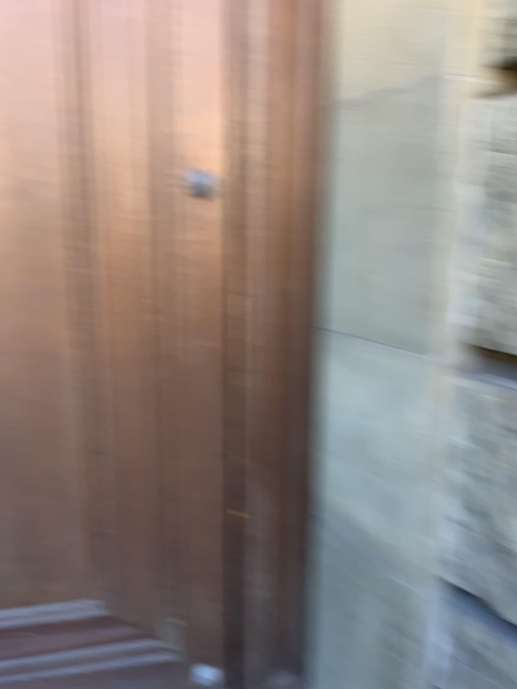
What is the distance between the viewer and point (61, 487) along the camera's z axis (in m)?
1.37

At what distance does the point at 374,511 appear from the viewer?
4.39 feet

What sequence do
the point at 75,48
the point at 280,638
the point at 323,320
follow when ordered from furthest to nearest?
the point at 280,638, the point at 323,320, the point at 75,48

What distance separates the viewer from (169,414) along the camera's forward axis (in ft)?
4.56

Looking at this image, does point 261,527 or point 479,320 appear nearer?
point 479,320

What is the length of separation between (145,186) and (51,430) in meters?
0.60

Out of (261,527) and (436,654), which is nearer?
(436,654)

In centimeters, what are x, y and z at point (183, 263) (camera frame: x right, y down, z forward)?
(-17, -18, 133)

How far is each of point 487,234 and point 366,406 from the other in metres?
0.47

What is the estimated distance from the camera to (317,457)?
1501mm

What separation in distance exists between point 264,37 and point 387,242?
518mm

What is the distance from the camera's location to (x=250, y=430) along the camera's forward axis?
1.42 metres

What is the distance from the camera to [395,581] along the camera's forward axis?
1.29 m

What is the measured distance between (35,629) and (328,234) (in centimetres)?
119

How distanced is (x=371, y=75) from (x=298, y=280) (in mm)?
466

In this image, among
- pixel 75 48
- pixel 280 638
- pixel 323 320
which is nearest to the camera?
pixel 75 48

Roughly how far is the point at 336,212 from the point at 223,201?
0.27m

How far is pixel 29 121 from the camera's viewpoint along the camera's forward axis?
1206 millimetres

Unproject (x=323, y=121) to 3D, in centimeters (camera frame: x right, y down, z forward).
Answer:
(15, -51, 134)

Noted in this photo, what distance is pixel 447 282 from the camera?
1098 millimetres

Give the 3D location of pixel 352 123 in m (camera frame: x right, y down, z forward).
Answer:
(0.21, -0.48, 1.28)

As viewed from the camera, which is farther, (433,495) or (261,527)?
(261,527)

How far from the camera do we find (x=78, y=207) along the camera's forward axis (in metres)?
1.25
